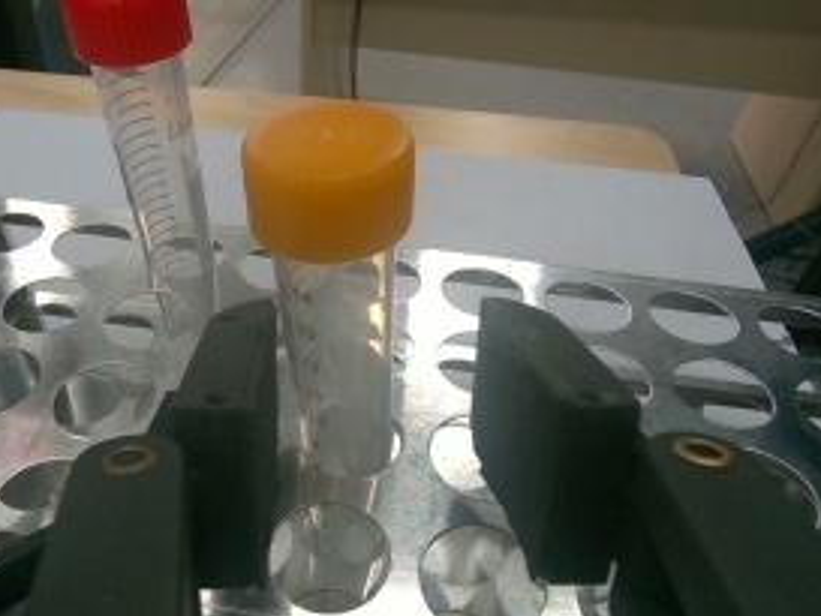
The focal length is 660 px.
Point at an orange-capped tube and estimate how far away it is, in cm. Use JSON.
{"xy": [329, 154], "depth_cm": 7.3}
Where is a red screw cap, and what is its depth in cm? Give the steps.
Location: (130, 34)
Endpoints: (70, 33), (190, 33)
Span in the image = 190 - 70 = 120 px
Physical span: about 2.0 cm
Distance from the camera = focal length * physical span / span in the image = 660 * 2.0 / 120 = 11.0 cm
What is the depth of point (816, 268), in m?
1.167
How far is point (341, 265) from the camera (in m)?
0.078
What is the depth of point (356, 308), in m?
0.085
